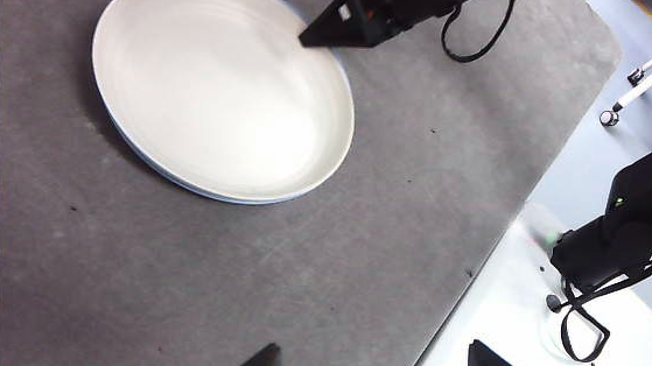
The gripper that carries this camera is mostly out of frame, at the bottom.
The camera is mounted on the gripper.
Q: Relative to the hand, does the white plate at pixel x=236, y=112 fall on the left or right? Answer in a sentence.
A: Relative to the end effector, the white plate falls on the left.
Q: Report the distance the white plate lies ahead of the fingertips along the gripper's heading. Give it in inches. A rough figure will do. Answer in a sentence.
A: Moving straight along its axis, the tool tip reaches the level of the white plate after 14 inches.
